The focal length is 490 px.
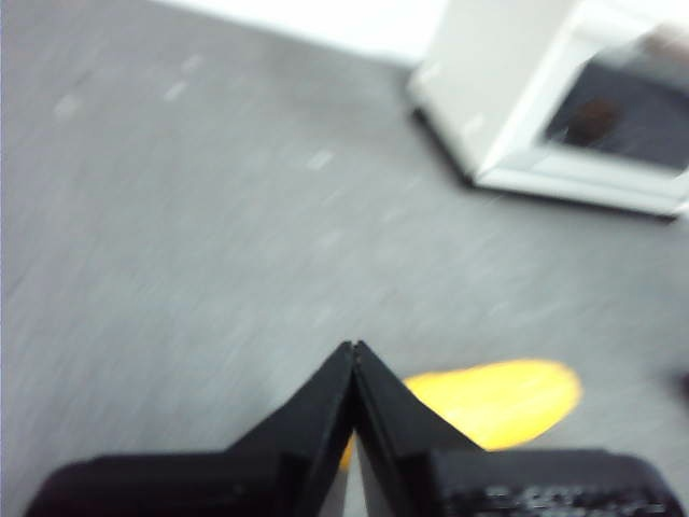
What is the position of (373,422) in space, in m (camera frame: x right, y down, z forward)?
(0.004, 0.030, 0.090)

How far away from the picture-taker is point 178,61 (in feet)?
1.666

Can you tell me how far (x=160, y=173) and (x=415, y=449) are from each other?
329 mm

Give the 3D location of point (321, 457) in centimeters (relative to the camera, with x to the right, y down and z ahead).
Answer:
(-0.5, 3.3, 8.1)

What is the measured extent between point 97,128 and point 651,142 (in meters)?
0.512

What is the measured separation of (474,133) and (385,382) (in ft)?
1.383

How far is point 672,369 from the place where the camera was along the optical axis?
385 mm

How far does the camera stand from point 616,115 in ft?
1.510

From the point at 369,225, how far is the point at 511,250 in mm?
137

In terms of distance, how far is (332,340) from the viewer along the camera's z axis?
0.291m

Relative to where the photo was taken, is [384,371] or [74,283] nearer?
[384,371]

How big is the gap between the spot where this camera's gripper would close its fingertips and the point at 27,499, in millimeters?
150

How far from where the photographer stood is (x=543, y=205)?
0.533 meters

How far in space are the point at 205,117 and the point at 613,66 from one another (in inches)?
14.04

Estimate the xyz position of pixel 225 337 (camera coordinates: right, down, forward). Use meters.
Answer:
(-0.070, 0.043, 0.268)

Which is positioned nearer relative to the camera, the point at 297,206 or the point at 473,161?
the point at 297,206

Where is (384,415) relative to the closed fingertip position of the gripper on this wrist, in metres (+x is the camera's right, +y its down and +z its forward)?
(0.005, -0.001, -0.034)

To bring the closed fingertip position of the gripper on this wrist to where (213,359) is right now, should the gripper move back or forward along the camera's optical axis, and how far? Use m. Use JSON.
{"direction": "forward", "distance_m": 0.132}

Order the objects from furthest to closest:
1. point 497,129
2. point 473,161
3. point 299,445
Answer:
point 473,161 → point 497,129 → point 299,445

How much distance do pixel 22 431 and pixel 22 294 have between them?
7.6cm

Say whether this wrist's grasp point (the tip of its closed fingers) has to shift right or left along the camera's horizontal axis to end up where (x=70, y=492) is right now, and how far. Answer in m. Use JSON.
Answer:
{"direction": "left", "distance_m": 0.031}

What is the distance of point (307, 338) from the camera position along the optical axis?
28.6cm

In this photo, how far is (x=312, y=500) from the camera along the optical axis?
0.247 ft

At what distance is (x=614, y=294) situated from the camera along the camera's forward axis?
442mm

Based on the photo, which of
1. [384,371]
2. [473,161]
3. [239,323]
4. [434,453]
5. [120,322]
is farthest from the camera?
[473,161]

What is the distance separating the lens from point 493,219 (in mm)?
473

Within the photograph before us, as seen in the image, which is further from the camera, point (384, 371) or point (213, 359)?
point (213, 359)
